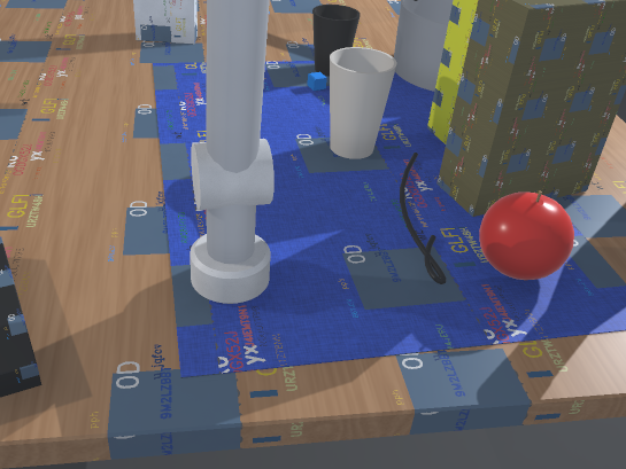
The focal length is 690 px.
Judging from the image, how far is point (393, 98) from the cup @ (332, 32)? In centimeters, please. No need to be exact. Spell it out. Twelve centimetres
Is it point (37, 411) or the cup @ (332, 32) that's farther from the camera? The cup @ (332, 32)
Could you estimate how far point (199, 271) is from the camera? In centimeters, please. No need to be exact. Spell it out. Fifty-six centimetres
